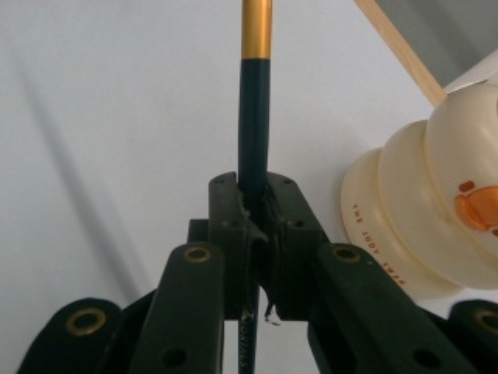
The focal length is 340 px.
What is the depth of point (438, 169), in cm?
16.0
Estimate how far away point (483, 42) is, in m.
1.320
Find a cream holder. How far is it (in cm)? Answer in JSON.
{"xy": [445, 198], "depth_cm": 15.7}
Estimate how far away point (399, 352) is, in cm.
4.7
